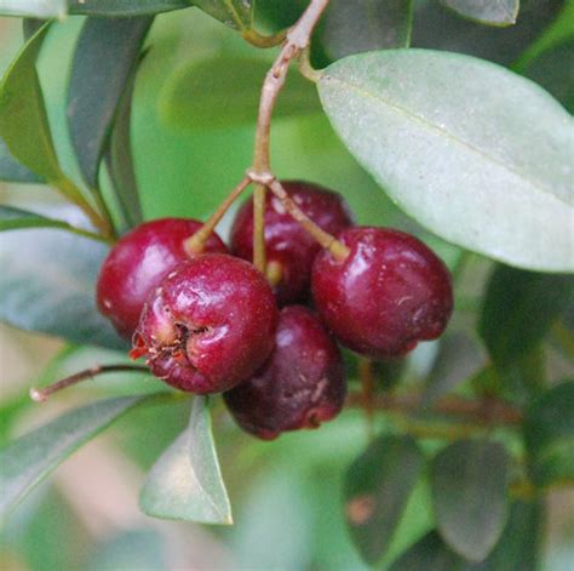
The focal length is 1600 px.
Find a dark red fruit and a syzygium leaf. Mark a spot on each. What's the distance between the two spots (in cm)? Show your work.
Dark red fruit: pixel (207, 324), depth: about 18.1 cm
Syzygium leaf: pixel (101, 84), depth: about 21.2 cm
Gap across the image: about 3.5 cm
Depth gap = 21.2 - 18.1 = 3.1 cm
Straight-line distance = sqrt(gap across the image^2 + depth gap^2) = sqrt(3.5^2 + 3.1^2) = 4.7 cm
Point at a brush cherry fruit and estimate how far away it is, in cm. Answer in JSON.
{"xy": [383, 292], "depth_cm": 19.1}
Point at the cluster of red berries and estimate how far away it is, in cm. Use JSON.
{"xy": [247, 315], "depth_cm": 18.3}
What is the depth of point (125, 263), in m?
0.200
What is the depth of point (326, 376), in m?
0.198
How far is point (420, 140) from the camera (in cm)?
17.1
